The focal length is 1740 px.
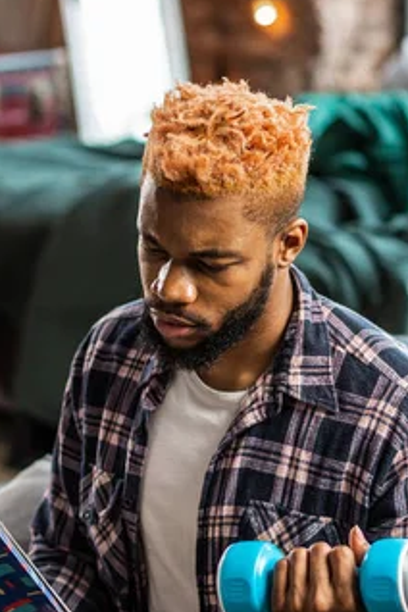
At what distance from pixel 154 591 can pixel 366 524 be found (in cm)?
28

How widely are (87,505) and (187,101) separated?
49cm

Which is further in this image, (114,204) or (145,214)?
(114,204)

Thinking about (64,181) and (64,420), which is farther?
(64,181)

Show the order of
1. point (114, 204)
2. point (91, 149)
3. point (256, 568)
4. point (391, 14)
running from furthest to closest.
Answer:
point (391, 14) → point (91, 149) → point (114, 204) → point (256, 568)

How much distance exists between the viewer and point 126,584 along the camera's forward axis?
194 cm

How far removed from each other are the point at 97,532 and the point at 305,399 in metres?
0.31

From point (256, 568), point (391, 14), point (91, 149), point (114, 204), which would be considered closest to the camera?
point (256, 568)

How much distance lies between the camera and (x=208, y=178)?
171 cm

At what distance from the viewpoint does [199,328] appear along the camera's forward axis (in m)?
1.77

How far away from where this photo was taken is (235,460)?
1.83 meters

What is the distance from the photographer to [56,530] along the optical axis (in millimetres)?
2023

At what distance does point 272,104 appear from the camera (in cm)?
177

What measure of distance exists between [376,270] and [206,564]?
2313mm

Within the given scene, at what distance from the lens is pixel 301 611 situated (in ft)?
5.02

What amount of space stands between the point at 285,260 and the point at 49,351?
249 cm

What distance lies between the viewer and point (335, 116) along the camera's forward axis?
481cm

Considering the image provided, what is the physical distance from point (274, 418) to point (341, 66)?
216 inches

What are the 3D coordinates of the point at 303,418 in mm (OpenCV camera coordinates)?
(104, 118, 1816)

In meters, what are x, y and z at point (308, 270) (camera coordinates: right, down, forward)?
(0.24, -0.08, 4.02)

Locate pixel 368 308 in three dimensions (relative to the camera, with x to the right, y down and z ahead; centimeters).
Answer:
(38, 1, 407)

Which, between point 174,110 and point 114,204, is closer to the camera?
point 174,110

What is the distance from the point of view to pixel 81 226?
4.31 metres
